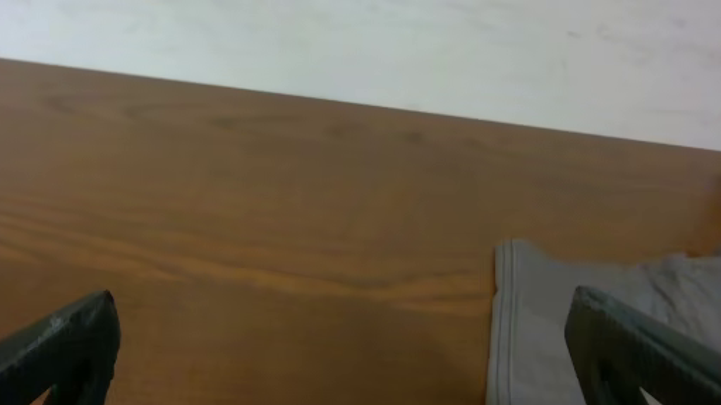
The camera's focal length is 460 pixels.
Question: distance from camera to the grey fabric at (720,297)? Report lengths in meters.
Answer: 0.354 m

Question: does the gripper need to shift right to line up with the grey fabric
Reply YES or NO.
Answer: YES

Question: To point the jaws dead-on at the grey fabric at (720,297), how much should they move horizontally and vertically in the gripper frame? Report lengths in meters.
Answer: 0.297 m right, 0.174 m down

